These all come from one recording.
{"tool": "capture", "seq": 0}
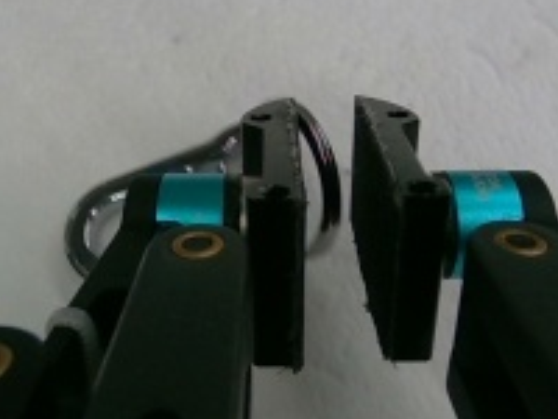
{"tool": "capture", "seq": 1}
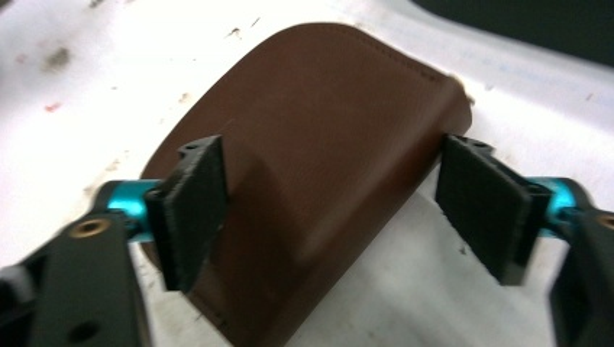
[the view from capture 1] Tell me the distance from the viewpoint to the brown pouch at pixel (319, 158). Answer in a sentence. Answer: It's 0.095 meters away.
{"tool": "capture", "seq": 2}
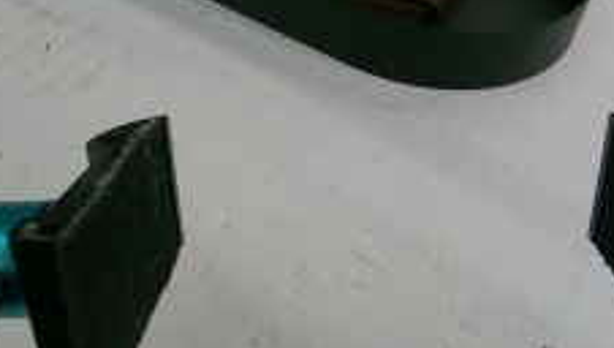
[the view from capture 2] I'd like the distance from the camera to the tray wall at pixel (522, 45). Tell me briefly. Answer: 0.229 meters from the camera.
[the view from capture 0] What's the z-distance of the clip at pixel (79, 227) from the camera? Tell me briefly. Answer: Depth: 0.118 meters.
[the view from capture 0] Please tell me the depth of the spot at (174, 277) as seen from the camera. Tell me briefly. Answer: Looks like 0.068 meters.
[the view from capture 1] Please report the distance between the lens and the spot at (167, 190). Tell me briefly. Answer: Close to 0.068 meters.
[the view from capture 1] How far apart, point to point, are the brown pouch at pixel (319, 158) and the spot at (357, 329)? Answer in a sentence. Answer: The distance is about 0.053 meters.
